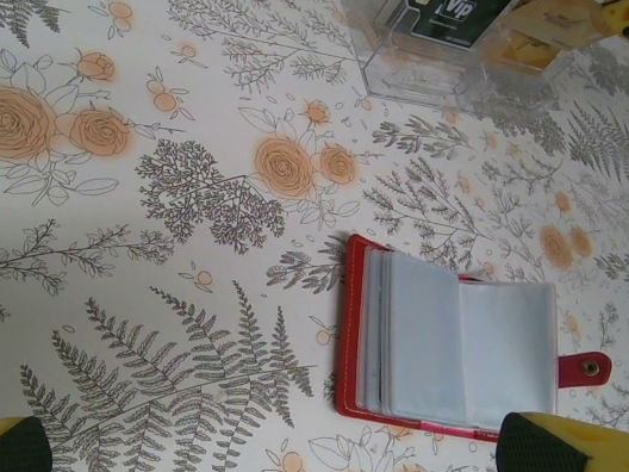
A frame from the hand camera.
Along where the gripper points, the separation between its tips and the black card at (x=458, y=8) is 31.0 centimetres.
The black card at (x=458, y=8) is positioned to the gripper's right.
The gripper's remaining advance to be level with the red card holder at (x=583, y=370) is 17.1 centimetres.
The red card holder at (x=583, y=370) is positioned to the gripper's right.
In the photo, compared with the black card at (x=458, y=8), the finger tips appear lower.
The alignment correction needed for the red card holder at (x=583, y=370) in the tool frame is 20.6 centimetres right and 11.9 centimetres down.
